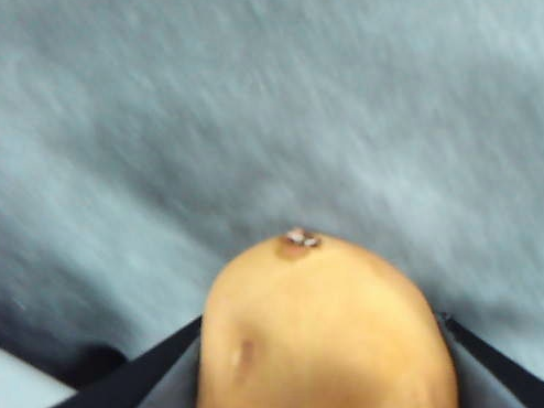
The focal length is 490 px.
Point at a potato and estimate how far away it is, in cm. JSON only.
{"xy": [326, 362], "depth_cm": 9.0}
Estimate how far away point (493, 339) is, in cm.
13.3
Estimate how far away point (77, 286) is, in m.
0.185
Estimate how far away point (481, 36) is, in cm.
10.2
